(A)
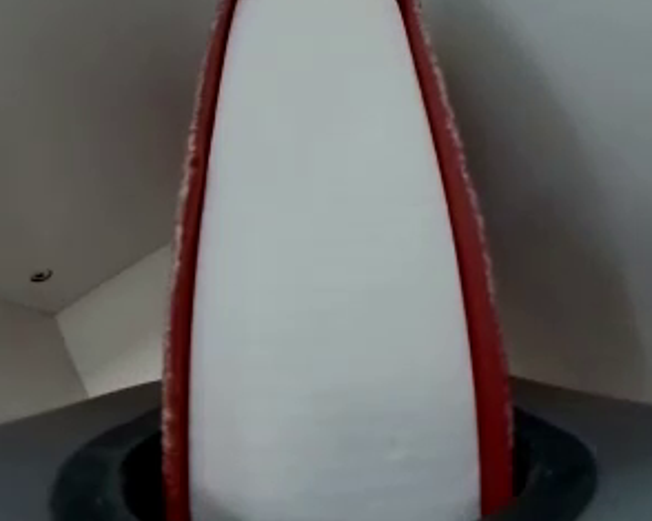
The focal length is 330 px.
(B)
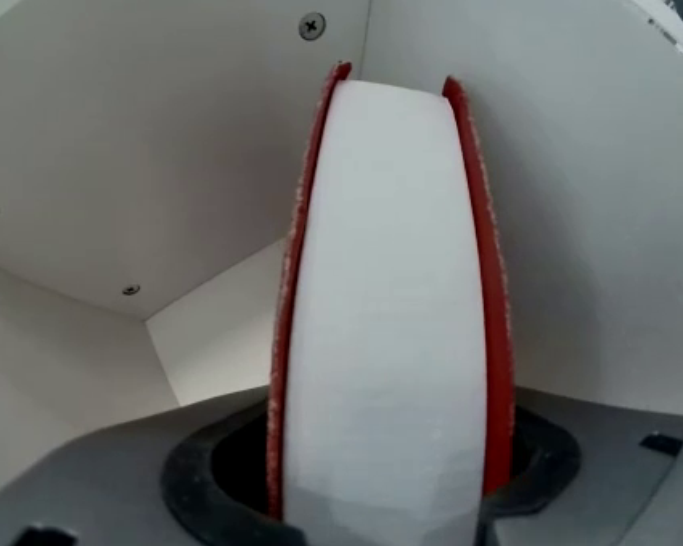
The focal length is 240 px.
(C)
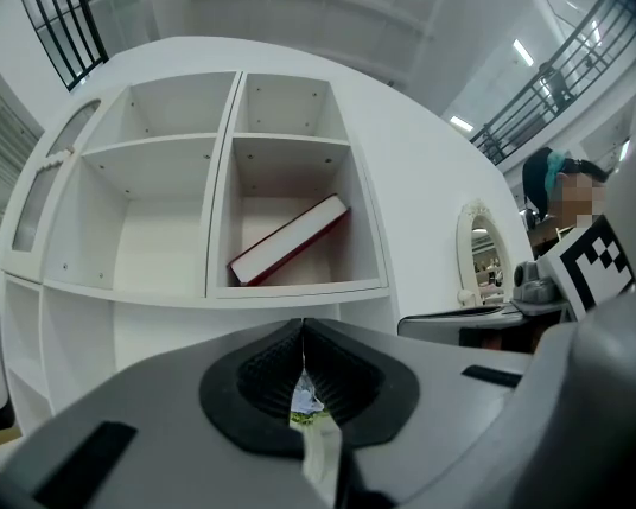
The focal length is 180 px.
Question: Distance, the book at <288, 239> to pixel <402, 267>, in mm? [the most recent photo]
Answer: 450 millimeters

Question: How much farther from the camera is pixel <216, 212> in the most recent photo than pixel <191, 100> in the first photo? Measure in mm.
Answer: 100 millimeters

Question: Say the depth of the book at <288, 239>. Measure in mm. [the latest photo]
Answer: 327 millimeters

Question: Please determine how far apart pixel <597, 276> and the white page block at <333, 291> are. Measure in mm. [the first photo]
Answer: 111 millimeters

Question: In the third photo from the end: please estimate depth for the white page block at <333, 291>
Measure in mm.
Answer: 60 millimeters

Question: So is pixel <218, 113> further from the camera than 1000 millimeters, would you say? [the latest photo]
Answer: no

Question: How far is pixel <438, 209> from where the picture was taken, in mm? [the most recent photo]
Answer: 738 millimeters

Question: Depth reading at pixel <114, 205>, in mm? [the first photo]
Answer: 177 millimeters

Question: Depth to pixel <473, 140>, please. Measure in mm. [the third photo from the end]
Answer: 122 millimeters

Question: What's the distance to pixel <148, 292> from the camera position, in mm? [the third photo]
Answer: 374 millimeters

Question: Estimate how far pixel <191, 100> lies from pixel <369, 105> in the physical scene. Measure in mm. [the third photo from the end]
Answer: 120 millimeters

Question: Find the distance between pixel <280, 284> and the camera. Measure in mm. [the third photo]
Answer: 474 millimeters

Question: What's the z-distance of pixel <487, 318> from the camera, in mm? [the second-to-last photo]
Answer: 59 millimeters

